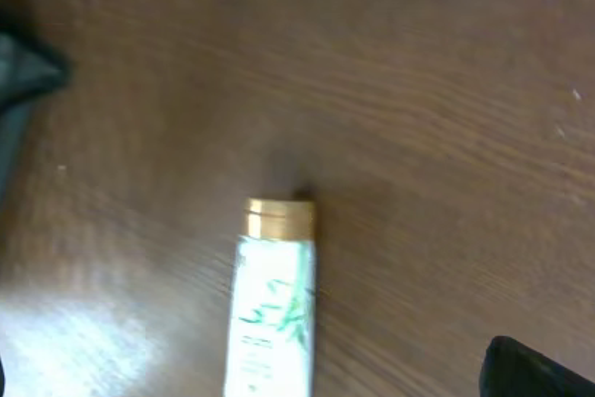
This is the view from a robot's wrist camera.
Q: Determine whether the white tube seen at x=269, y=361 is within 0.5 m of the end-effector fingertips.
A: yes
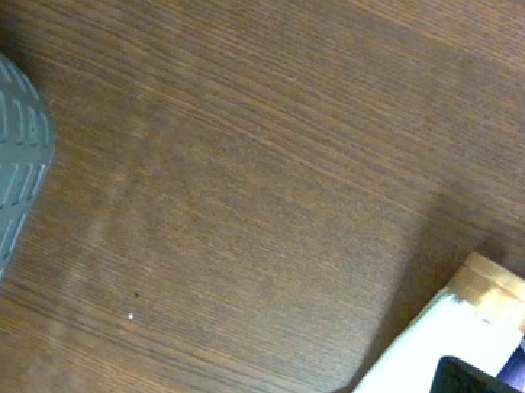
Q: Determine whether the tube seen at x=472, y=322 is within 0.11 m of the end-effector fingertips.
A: no
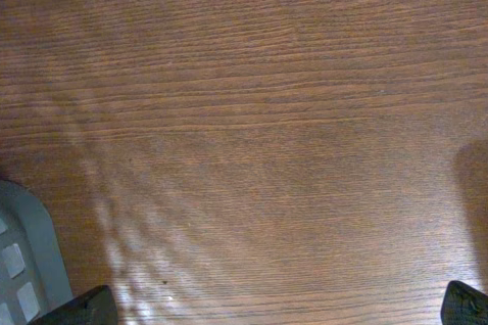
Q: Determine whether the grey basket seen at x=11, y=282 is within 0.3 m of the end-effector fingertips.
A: yes
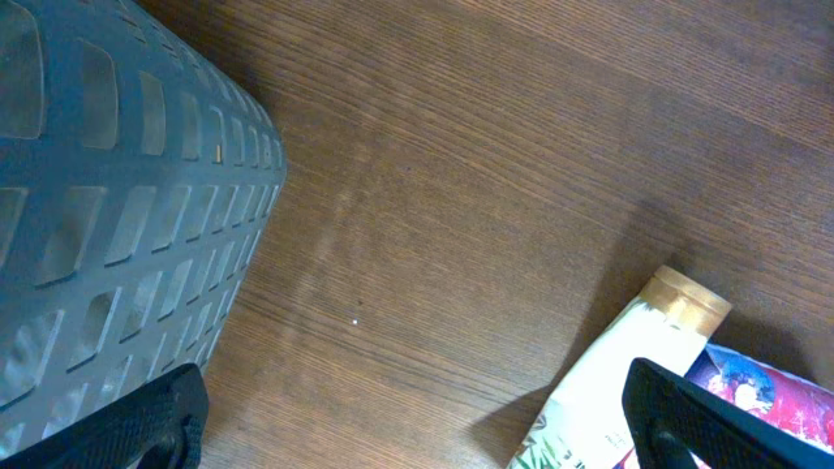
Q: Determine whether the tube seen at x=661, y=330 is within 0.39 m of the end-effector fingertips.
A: yes
